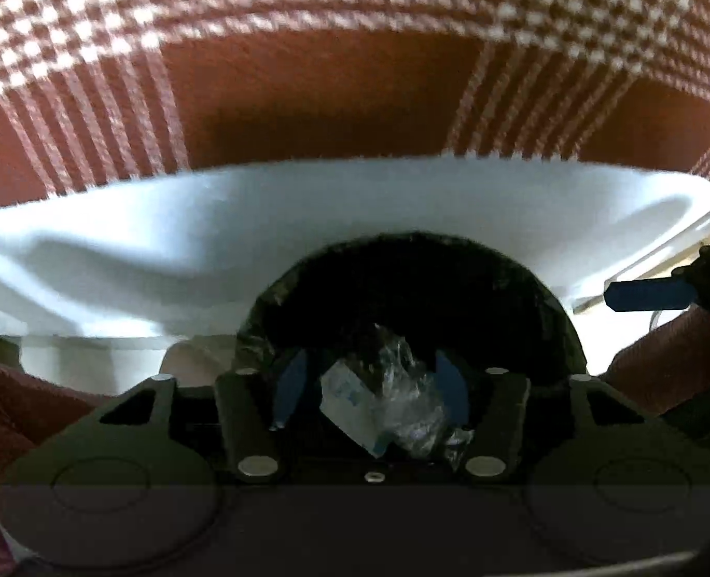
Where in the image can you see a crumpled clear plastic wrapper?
[402, 384]

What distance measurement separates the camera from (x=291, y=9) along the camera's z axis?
0.105 m

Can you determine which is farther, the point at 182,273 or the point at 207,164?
the point at 182,273

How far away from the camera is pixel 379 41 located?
122 millimetres

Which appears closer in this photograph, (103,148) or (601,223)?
(103,148)

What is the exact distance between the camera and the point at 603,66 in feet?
0.418

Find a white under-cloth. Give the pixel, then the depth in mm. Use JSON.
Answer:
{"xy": [324, 214], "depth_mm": 328}

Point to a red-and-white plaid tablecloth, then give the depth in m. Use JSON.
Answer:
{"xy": [324, 88], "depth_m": 0.142}

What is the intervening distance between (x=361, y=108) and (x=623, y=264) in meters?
0.616

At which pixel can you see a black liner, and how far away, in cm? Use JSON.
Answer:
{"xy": [412, 265], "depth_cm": 33.0}

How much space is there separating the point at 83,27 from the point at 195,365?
477 mm

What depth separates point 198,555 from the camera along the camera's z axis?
0.041 m

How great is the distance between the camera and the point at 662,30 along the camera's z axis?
0.100m

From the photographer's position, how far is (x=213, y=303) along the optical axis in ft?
1.658

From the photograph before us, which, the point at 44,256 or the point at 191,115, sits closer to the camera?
the point at 191,115

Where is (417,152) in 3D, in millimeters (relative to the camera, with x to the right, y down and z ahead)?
(31, -68, 185)

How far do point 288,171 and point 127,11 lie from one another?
0.182 m

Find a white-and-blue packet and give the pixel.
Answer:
[343,394]

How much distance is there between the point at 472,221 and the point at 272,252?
202 millimetres

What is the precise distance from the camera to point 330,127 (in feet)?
0.535

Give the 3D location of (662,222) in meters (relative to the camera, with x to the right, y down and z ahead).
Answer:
(0.427, -0.083, 0.409)

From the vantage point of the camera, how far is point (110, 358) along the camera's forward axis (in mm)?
644
